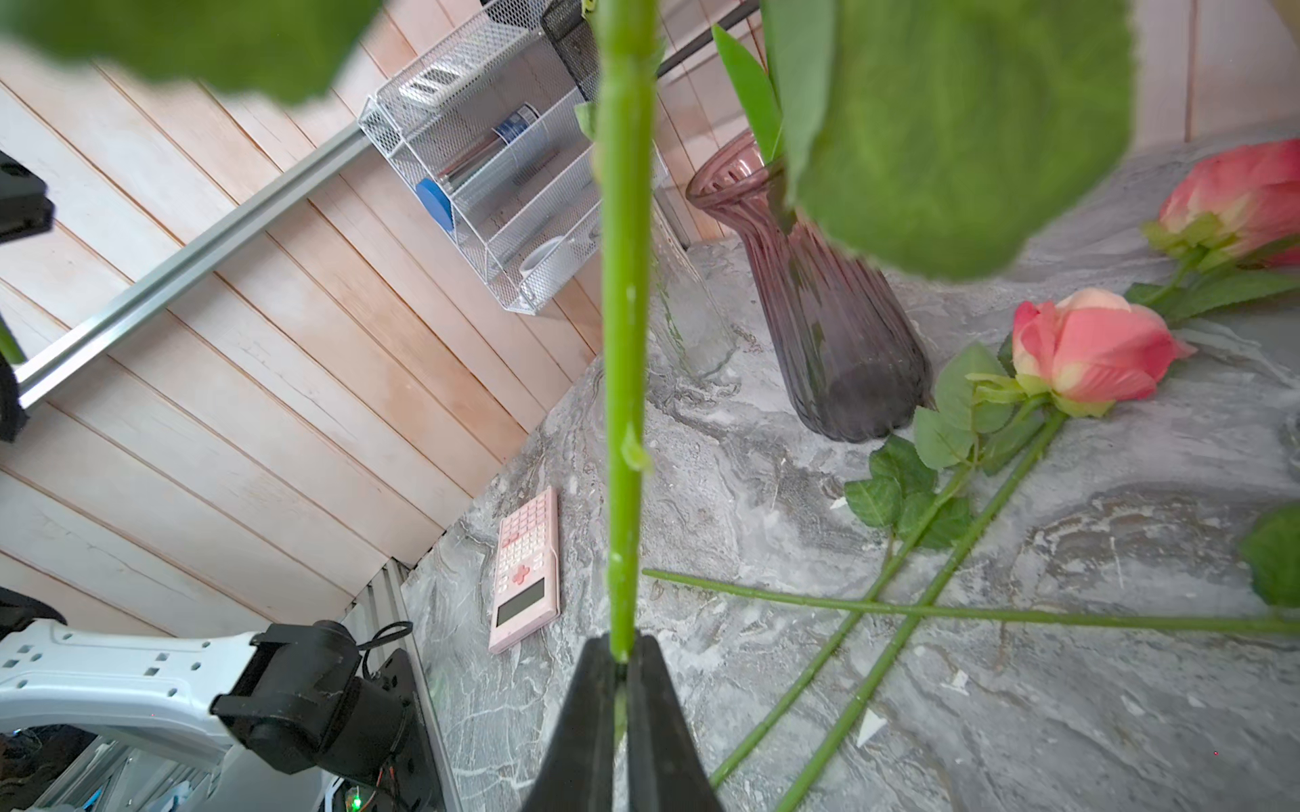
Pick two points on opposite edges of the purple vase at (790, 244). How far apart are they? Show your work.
Physical size ≈ 23.1 cm
Endpoints: (736, 138), (886, 433)
Size in the image = √((886 − 736)² + (433 − 138)²) = 331 px
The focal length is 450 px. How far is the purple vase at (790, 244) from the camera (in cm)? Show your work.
Distance from the camera = focal length × physical size / size in the image = 450 × 23.1 / 331 = 31.4 cm
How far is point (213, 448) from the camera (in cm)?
58.3
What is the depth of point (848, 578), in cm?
29.9
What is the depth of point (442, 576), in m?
0.598
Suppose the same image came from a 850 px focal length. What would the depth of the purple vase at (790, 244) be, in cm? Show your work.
Distance from the camera = focal length × physical size / size in the image = 850 × 23.1 / 331 = 59.3 cm
